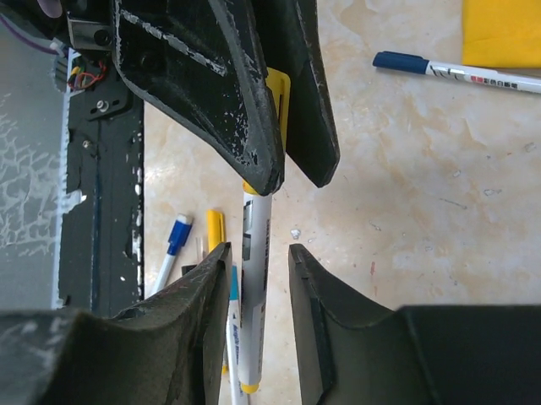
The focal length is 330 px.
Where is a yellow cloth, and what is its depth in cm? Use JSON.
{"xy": [502, 29], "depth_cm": 22.7}
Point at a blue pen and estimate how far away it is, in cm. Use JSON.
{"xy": [181, 229], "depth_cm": 31.3}
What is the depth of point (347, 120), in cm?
27.9
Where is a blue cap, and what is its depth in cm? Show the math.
Position in the image: (412, 63)
Edges: (374, 57), (426, 66)
Apparent size = sqrt((426 - 374)^2 + (66 - 57)^2) = 53 px
Physical size ≈ 4.0 cm
Depth = focal length * physical size / apparent size = 330 * 4.0 / 53 = 24.9 cm
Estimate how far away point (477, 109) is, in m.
0.24
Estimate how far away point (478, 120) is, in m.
0.24
